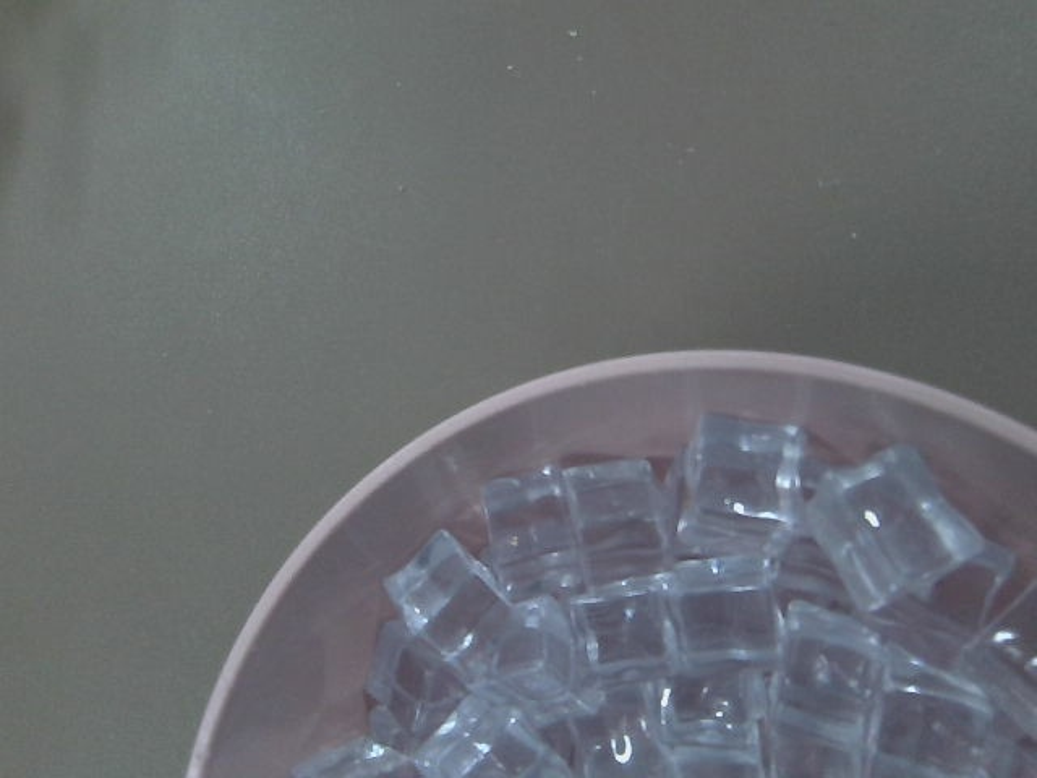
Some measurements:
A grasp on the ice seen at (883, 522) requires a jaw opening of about 0.023 metres.
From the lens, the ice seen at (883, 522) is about 0.143 metres away.
